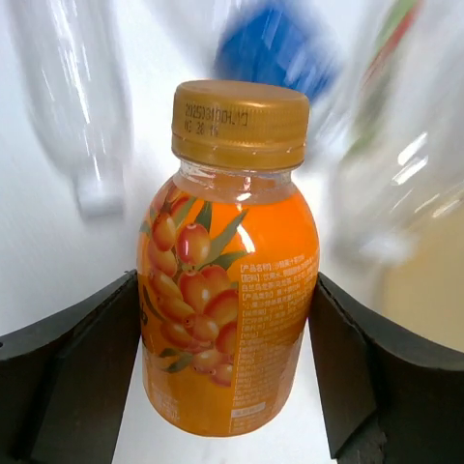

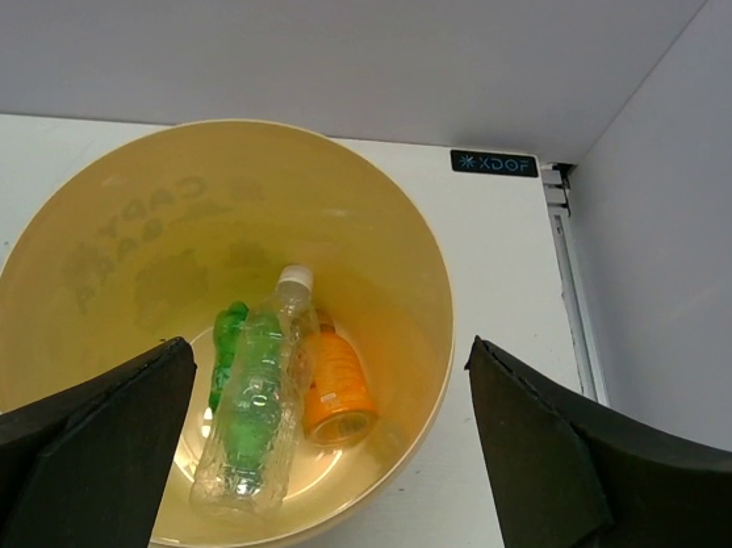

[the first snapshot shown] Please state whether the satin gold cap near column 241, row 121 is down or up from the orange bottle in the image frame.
Up.
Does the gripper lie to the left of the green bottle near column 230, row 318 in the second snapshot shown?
No.
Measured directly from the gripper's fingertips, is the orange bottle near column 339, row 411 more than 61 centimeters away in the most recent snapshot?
No.
